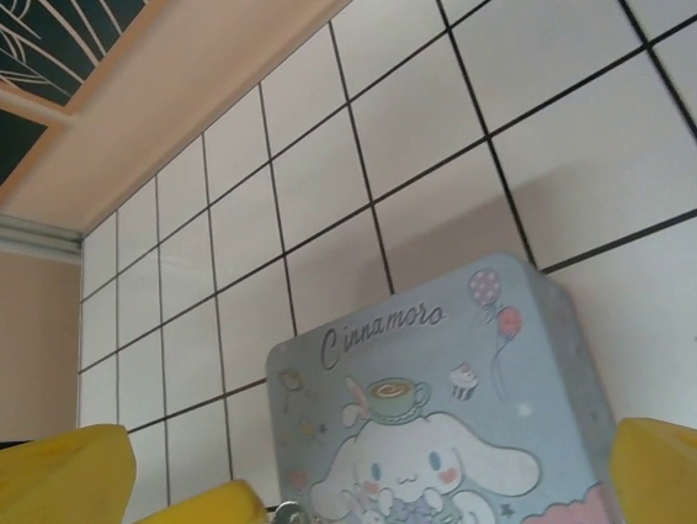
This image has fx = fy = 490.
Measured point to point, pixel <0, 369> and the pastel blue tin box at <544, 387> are 71.5 centimetres apart.
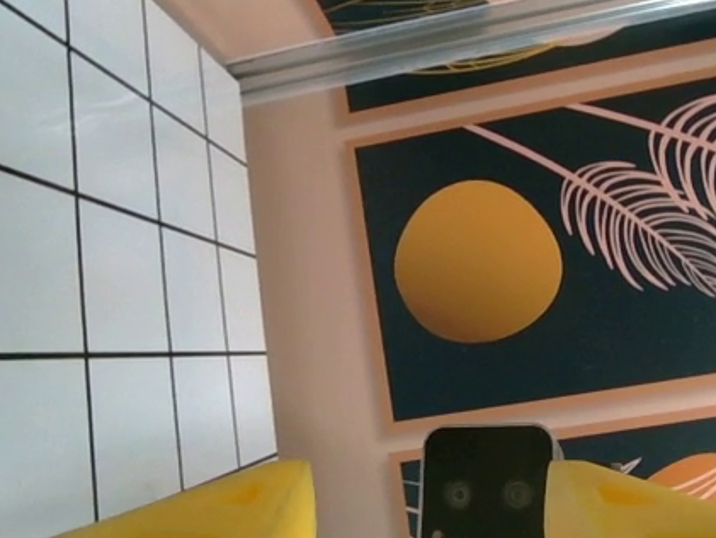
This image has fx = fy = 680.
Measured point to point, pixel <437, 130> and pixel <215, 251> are 29.1 centimetres apart.
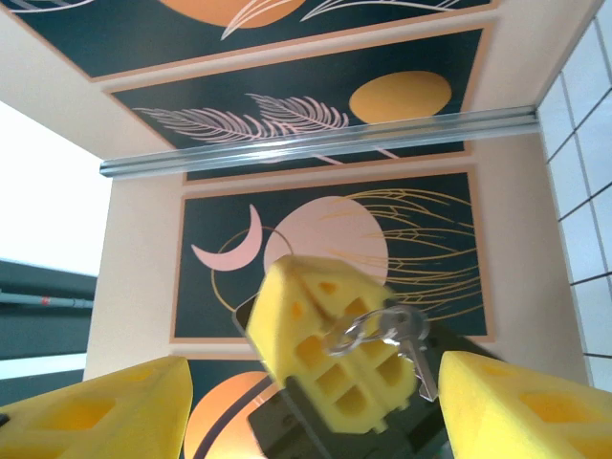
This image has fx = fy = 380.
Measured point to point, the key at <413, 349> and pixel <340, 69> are 56.1 centimetres apart.
